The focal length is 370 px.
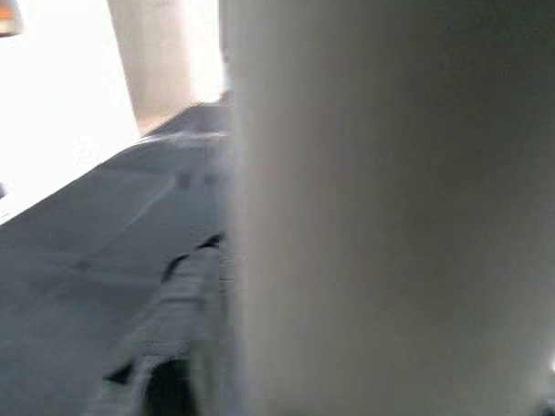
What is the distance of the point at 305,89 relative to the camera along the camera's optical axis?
0.049m

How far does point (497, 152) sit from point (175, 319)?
0.192 feet

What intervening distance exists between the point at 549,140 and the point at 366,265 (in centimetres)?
2.8

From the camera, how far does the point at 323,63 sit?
0.152 feet

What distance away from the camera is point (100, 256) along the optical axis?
0.341m

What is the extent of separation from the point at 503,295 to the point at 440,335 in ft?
0.037

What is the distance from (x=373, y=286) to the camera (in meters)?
0.055

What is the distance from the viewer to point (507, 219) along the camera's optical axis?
0.167 feet

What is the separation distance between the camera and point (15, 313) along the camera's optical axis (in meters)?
0.278

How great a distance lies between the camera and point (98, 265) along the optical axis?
0.327 meters

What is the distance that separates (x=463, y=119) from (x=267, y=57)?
0.087 feet

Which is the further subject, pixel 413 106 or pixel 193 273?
pixel 193 273

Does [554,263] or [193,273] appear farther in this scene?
[193,273]

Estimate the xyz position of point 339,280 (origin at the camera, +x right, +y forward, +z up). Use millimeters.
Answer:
(9, 56, -11)

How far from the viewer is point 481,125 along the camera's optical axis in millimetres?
46

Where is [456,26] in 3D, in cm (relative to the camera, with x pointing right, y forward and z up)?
(2.0, 4.2, 2.1)

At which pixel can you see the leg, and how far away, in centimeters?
(379, 209), 5.1 centimeters
